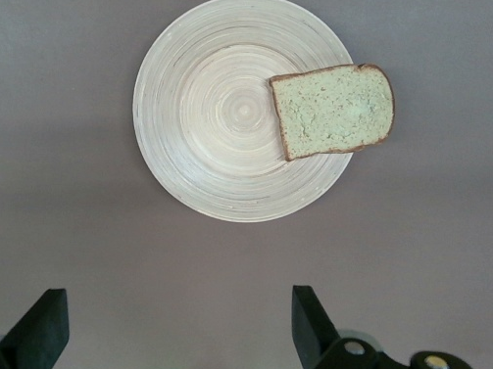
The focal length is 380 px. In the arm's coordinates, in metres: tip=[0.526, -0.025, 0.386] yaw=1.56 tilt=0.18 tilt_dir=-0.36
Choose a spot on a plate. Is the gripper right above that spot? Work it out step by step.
Plate: pixel (206, 122)
Spot straight below the gripper: (215, 126)
Offset right in the picture ≈ -0.013 m
Offset up in the picture ≈ 0.005 m
Picture right, in the arm's axes = (cos(yaw), sin(yaw)) = (cos(1.56), sin(1.56)) = (0.011, 1.000)
Picture up, in the arm's axes = (-sin(yaw), cos(yaw)) = (-1.000, 0.011)
Move = offset right · picture right + offset up · picture up = -0.013 · (0.011, 1.000) + 0.005 · (-1.000, 0.011) = (-0.005, -0.013) m
Goal = tip + move = (0.526, -0.025) + (-0.005, -0.013) = (0.521, -0.038) m
Distance to move = √((-0.005)² + (-0.013)²) = 0.014 m
Lined up (within 0.02 m)? 0.014 < 0.02, so yes
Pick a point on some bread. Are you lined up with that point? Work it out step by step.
Bread: pixel (334, 110)
Spot straight below the gripper: (215, 126)
Offset right in the picture ≈ 0.153 m
Offset up in the picture ≈ 0.029 m
Picture right, in the arm's axes = (cos(yaw), sin(yaw)) = (cos(1.56), sin(1.56)) = (0.011, 1.000)
Picture up, in the arm's axes = (-sin(yaw), cos(yaw)) = (-1.000, 0.011)
Move = offset right · picture right + offset up · picture up = 0.153 · (0.011, 1.000) + 0.029 · (-1.000, 0.011) = (-0.027, 0.153) m
Goal = tip + move = (0.526, -0.025) + (-0.027, 0.153) = (0.499, 0.128) m
Distance to move = √((-0.027)² + 0.153²) = 0.155 m
Lined up (within 0.02 m)? 0.155 ≥ 0.02, so no
